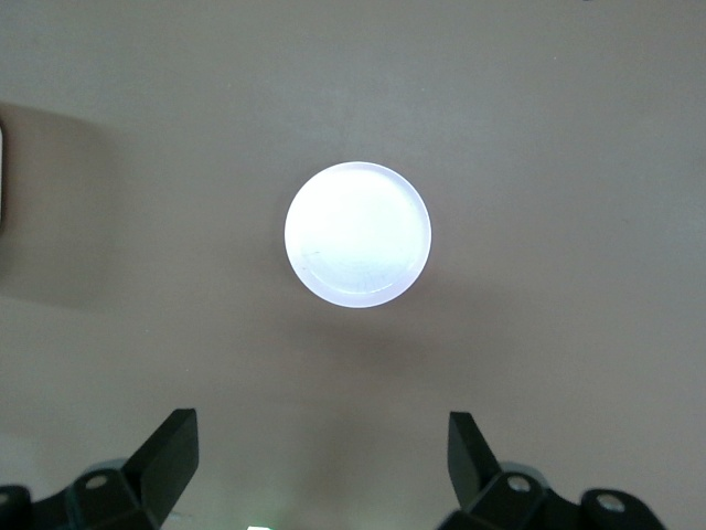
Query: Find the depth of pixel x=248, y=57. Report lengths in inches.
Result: 20.6 inches
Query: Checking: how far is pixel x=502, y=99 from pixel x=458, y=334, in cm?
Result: 30.3 centimetres
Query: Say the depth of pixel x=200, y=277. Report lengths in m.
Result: 0.580 metres
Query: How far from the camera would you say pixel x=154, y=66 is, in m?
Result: 0.531 metres
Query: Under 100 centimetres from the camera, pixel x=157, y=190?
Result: yes
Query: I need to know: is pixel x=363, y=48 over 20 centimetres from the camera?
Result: yes
